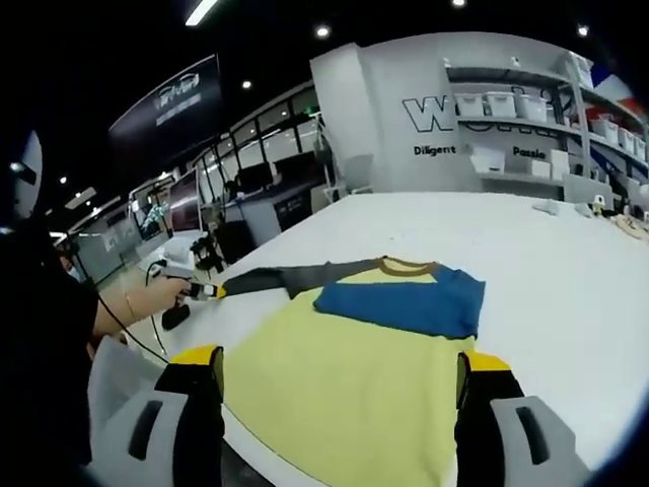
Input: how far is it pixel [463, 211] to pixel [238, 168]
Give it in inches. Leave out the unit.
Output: 201.6
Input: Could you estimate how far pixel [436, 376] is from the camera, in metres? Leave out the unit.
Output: 0.214
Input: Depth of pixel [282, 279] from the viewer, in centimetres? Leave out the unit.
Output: 51.0
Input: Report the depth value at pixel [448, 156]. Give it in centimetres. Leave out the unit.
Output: 213.1
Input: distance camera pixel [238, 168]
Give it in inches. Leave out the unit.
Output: 177.1
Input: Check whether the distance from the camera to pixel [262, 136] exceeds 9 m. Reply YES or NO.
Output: NO
